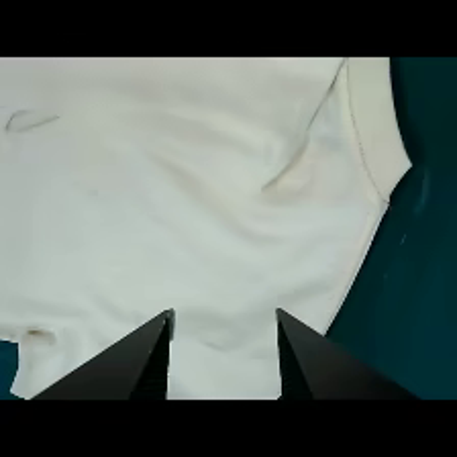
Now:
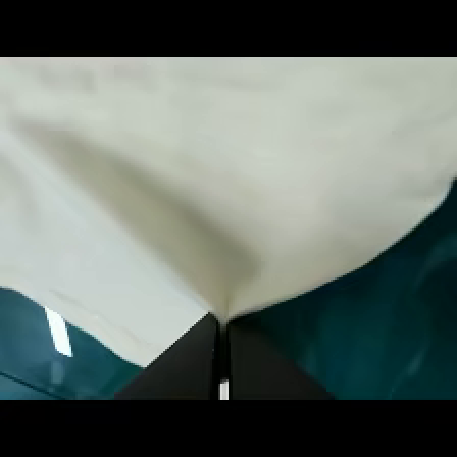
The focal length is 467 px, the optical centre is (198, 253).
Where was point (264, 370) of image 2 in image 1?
on the gripper
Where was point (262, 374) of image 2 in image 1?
on the gripper
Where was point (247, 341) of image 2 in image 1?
on the gripper
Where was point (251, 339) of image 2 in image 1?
on the gripper
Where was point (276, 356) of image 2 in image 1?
on the gripper
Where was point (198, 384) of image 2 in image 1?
on the gripper
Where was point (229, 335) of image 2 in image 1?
on the gripper
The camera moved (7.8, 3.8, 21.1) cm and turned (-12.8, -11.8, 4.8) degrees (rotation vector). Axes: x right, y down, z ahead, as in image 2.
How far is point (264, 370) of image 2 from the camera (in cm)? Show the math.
Same point in image 1: it moves with the camera, so can't triangulate
Estimated depth ≈ 11.6 cm
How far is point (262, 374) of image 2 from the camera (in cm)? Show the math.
Same point in image 1: it moves with the camera, so can't triangulate
Estimated depth ≈ 11.4 cm
